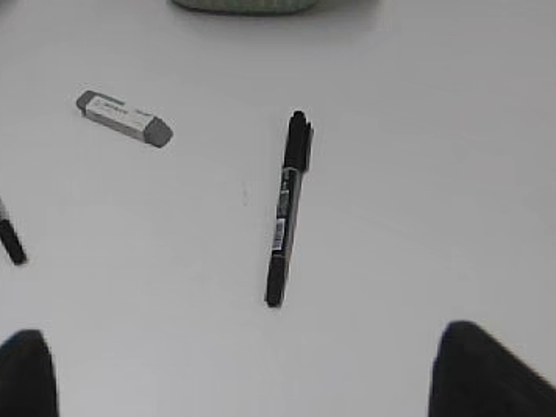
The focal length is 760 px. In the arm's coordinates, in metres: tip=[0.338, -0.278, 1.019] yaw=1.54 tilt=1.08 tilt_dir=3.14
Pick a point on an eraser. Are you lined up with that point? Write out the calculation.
Eraser: pixel (103, 108)
Spot straight below the gripper: below the picture
Offset right in the picture: about -0.095 m
Offset up in the picture: about 0.300 m
Picture right, in the arm's axes = (cos(yaw), sin(yaw)) = (cos(1.54), sin(1.54)) = (0.031, 1.000)
Picture up, in the arm's axes = (-sin(yaw), cos(yaw)) = (-1.000, 0.031)
Move = offset right * picture right + offset up * picture up = -0.095 * (0.031, 1.000) + 0.300 * (-1.000, 0.031) = (-0.303, -0.086) m
Target = tip + move = (0.338, -0.278) + (-0.303, -0.086) = (0.035, -0.364) m
Length of the move = sqrt((-0.303)^2 + (-0.086)^2) = 0.315 m
Lined up (within 0.02 m)? 0.315 >= 0.02, so no
